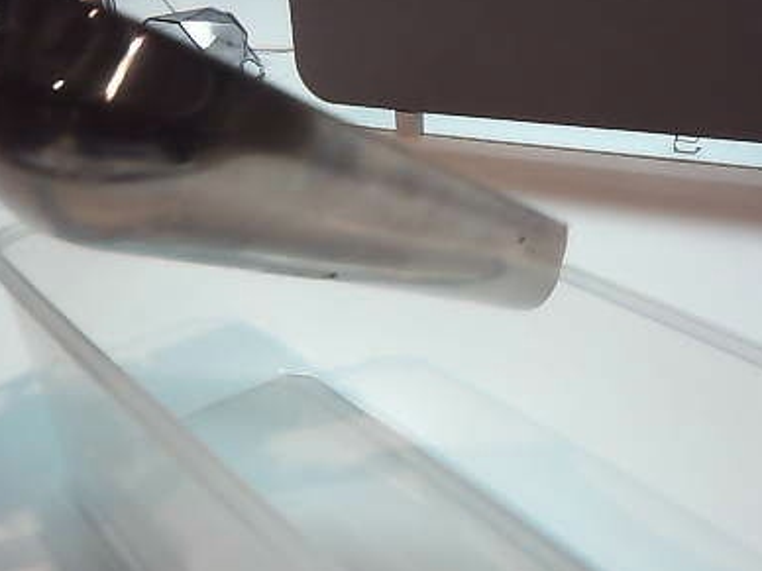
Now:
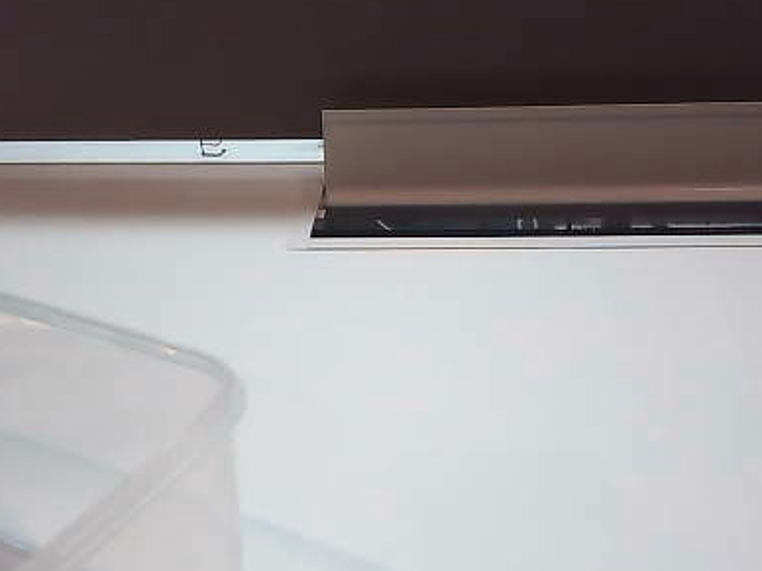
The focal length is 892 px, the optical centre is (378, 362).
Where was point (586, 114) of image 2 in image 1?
out of view
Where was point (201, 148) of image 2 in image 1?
[674, 143]
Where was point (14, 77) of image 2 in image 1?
[512, 58]
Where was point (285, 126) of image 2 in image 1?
out of view
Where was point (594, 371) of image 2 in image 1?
out of view
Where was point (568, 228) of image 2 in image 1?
out of view
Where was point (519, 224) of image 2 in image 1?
out of view
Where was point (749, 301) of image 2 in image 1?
out of view
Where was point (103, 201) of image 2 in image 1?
[575, 187]
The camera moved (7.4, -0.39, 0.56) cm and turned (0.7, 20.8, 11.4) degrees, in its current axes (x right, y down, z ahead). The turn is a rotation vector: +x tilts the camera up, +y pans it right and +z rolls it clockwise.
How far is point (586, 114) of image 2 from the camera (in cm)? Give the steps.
Match in image 1: out of view, so can't triangulate
Estimated depth ≈ 59.2 cm
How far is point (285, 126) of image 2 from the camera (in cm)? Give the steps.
Match in image 1: out of view, so can't triangulate
Estimated depth ≈ 64.3 cm
